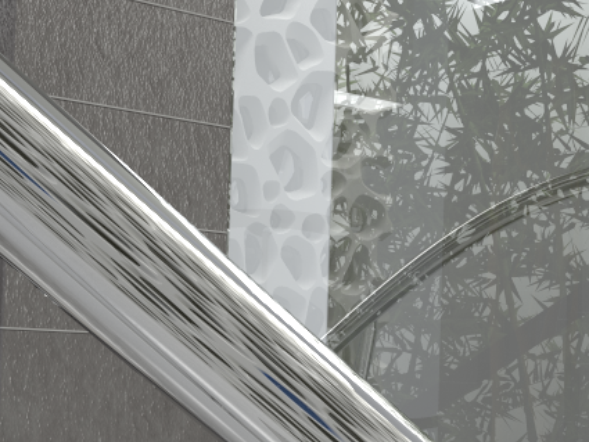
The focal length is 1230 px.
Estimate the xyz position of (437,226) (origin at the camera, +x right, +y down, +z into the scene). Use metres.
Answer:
(0.20, 0.01, 1.80)

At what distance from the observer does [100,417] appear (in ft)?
4.62

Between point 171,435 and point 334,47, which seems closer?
point 171,435

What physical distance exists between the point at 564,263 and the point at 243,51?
0.69 metres

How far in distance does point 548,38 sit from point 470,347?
510 mm

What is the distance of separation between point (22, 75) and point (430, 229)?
4.47 feet

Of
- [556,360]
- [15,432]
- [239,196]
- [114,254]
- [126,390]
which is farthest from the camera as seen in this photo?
[556,360]

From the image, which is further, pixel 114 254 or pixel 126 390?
pixel 126 390

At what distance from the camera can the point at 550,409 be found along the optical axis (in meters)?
1.94

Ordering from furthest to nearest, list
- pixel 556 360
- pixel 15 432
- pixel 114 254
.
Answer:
pixel 556 360 > pixel 15 432 > pixel 114 254

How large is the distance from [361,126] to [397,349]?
31 cm

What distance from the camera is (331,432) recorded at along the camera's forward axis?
0.49m

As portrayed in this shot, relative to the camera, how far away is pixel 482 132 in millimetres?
1872

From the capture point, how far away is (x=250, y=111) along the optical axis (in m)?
1.59

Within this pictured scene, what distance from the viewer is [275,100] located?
1616mm

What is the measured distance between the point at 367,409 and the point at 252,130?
3.65 feet

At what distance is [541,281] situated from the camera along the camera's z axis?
1.94 meters

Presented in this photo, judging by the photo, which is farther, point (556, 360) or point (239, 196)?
point (556, 360)

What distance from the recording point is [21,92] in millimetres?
449

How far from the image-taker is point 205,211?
5.01 ft

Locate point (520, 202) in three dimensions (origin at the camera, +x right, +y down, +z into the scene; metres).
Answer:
(0.34, -0.03, 1.92)

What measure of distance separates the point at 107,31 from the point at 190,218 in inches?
9.7

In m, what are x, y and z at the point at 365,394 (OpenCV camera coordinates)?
(0.03, 0.07, 0.50)
